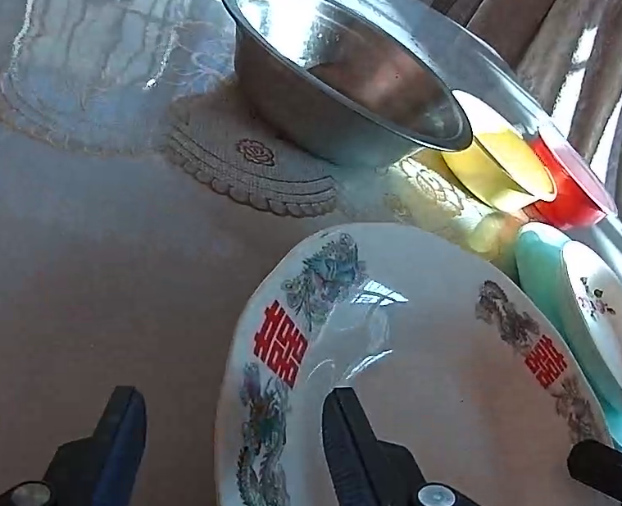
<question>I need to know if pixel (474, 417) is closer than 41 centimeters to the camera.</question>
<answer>yep</answer>
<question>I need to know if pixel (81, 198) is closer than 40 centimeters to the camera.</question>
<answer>yep</answer>
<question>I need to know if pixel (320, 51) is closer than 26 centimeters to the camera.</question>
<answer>nope</answer>
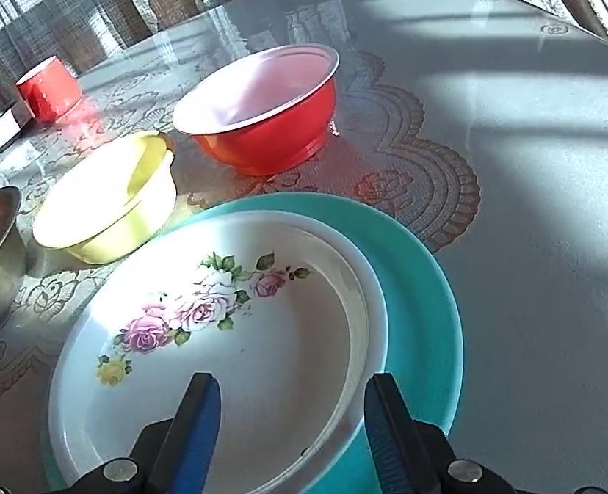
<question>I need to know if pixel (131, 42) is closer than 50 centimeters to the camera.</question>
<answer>nope</answer>
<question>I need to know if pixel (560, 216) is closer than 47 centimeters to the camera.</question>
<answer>yep</answer>
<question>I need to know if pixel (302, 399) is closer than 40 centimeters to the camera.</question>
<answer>yep</answer>
